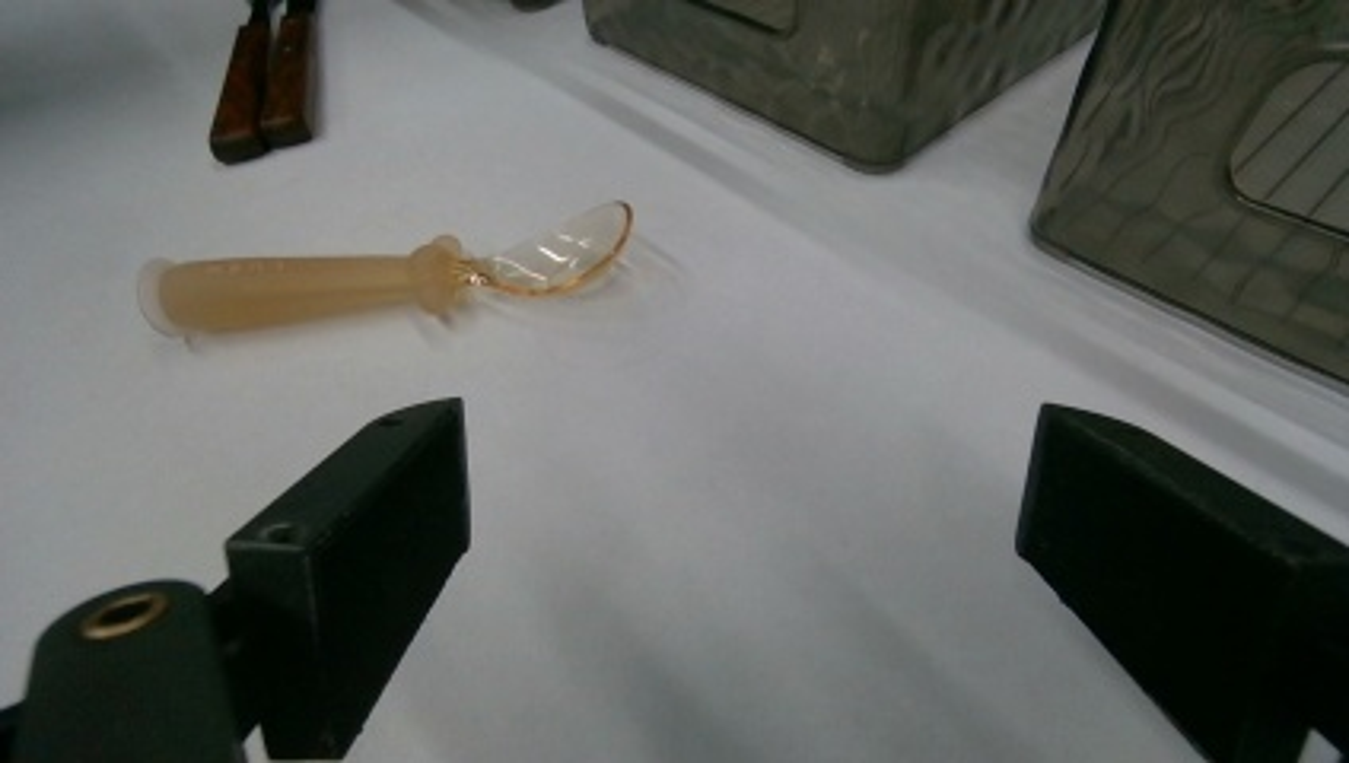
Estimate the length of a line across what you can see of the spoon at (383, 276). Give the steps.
Real size ≈ 12.8 cm
Edge pixels: (141, 308), (620, 245)
Size in pixels = √((620 − 141)² + (308 − 245)²) = 483 px
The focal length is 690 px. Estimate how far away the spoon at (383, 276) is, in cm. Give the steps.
Depth = focal length × real size / size in pixels = 690 × 12.8 / 483 = 18.3 cm
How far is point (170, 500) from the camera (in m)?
0.157
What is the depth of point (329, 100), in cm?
26.6
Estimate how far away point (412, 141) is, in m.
0.242
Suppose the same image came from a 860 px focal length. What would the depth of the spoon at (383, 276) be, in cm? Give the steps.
Depth = focal length × real size / size in pixels = 860 × 12.8 / 483 = 22.8 cm
